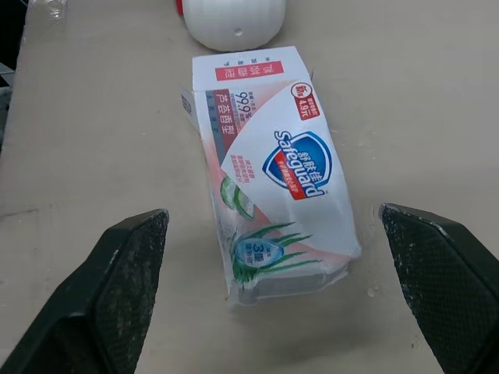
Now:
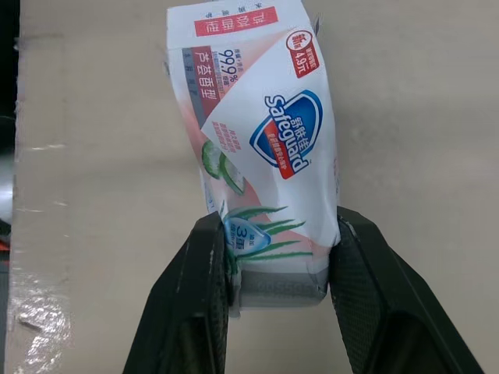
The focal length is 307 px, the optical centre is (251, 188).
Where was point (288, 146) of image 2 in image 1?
moved
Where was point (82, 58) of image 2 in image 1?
[56, 237]
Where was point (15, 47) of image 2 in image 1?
out of view
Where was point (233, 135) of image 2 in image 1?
moved
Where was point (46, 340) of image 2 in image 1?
out of view
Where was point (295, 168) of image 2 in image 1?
moved
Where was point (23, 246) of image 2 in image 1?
out of view
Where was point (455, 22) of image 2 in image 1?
[437, 164]
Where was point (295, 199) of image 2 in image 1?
moved
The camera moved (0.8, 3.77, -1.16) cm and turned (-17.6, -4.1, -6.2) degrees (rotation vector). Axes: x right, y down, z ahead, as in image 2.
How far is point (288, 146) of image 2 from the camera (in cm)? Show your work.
Same point in image 1: it moved, so can't triangulate
Depth ≈ 8.7 cm
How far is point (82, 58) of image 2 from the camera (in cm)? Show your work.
Same point in image 1: (56, 237)
Lens distortion: small
With the camera's turn undone = (56, 237) rotated by (17.6, 4.1, 6.2) degrees = (85, 122)
Shift in y = 122 − 58 = 64 px
Pixels from centre = 122 − 188 = -66 px
Depth = (focal length × move down − pixels from centre × move ahead) / shift = (307 × 3.77 − (-66) × (-1.16)) / 64 = (1157.39 − 76.56) / 64 = 1080.83 / 64 = 16.9 cm
